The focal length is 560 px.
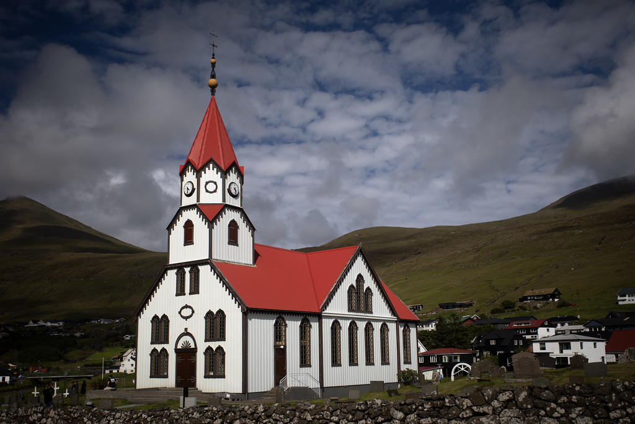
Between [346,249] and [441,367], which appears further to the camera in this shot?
[441,367]

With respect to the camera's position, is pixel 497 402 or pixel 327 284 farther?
pixel 327 284

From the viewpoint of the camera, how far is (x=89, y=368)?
7944cm

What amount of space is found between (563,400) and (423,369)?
47.1 m

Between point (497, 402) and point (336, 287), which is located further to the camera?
point (336, 287)

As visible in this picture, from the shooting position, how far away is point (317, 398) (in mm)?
36188

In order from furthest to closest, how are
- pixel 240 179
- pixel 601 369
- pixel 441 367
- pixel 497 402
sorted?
pixel 441 367 > pixel 240 179 > pixel 601 369 > pixel 497 402

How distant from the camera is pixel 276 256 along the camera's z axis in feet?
142

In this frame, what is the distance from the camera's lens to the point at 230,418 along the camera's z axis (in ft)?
67.3

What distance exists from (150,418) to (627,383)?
675 inches

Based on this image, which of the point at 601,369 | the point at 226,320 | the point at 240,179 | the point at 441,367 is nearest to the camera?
the point at 601,369

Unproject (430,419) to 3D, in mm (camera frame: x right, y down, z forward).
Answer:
(3314, 6098, 16359)

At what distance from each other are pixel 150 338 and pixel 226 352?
7704 mm

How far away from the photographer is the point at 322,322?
3884 cm

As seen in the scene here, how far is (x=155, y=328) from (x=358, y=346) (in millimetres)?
14640

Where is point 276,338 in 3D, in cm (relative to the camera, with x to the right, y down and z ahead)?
(-262, 815, 3578)

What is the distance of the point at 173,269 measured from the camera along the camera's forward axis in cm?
3853

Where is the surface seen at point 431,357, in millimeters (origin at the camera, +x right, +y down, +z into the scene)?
(15867, 20211, 77062)

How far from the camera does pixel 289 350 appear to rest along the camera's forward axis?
36.3 meters

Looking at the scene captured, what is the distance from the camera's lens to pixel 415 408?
55.0 ft

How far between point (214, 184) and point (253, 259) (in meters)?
6.12

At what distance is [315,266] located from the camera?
145ft

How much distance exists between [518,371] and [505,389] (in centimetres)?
1067
